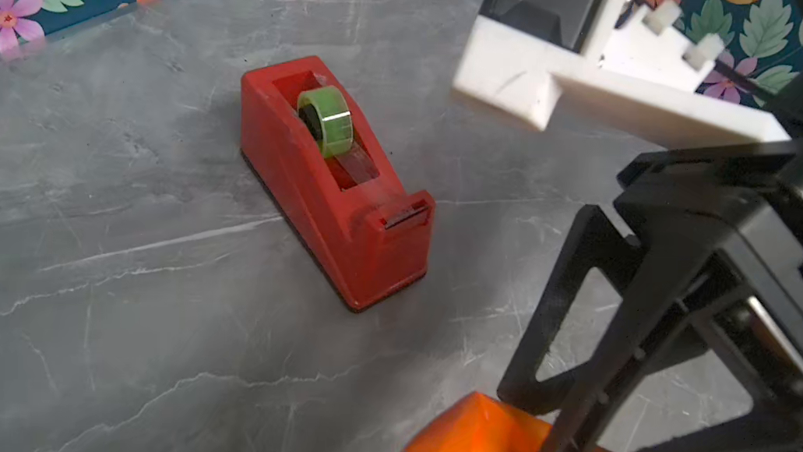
- depth at the red tape dispenser: 31.1 cm
- width (the red tape dispenser): 7.6 cm
- the red tape dispenser real-world length: 16.0 cm
